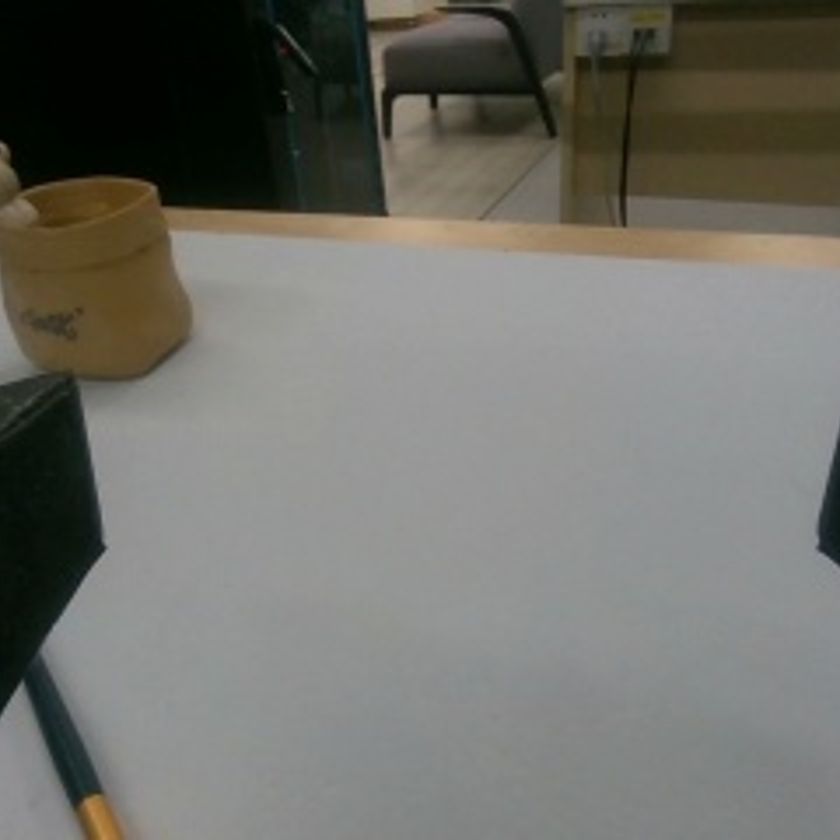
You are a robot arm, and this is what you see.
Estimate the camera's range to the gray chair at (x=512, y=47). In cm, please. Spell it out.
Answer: Three hundred twenty-five centimetres
